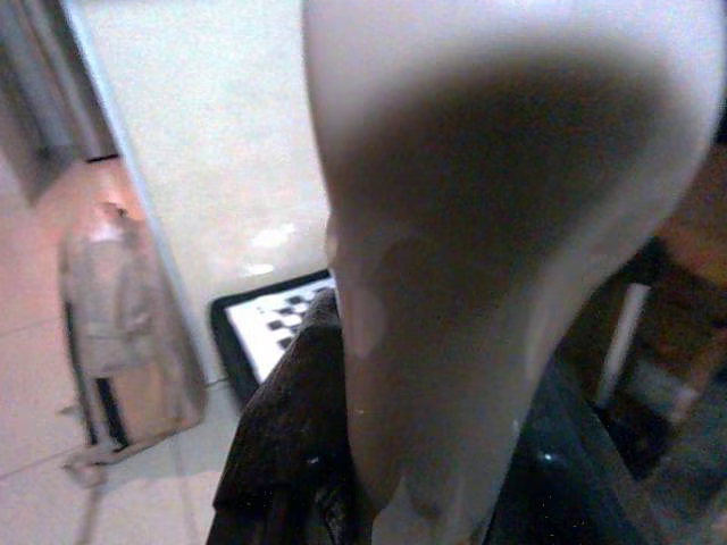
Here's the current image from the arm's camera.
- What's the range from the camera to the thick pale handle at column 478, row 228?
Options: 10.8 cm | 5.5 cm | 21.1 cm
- 5.5 cm
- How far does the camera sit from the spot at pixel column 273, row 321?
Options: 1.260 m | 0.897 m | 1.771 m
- 0.897 m
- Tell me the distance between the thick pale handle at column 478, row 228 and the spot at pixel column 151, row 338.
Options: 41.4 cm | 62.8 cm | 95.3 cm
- 95.3 cm
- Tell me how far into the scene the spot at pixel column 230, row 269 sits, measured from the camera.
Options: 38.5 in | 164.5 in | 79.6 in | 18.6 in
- 38.5 in
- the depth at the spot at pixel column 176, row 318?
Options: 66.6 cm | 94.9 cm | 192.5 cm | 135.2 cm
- 94.9 cm
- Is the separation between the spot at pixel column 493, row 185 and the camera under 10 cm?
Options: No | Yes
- Yes
